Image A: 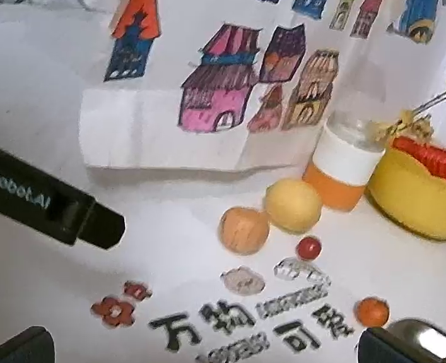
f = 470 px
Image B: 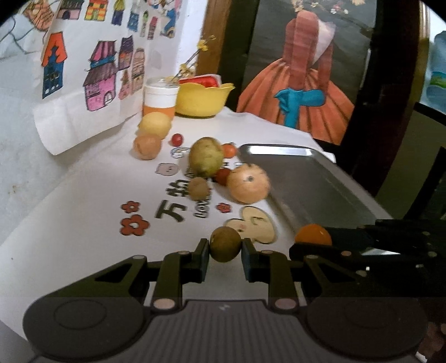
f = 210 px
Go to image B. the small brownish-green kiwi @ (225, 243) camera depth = 150 mm
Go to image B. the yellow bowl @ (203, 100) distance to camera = 504 mm
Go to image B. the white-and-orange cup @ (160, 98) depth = 419 mm
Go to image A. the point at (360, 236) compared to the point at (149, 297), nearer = the point at (149, 297)
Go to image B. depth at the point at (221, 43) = 570 mm
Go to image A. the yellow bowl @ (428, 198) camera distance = 557 mm
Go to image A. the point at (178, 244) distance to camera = 425 mm
